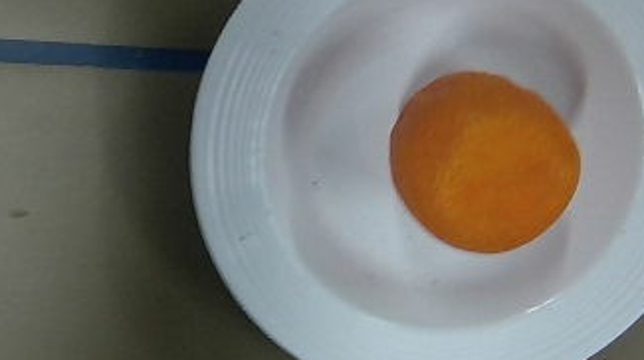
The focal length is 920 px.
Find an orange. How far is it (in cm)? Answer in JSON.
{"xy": [486, 157], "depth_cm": 34.0}
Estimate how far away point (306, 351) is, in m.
0.398
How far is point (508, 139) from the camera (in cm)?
34.0
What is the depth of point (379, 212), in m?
0.413
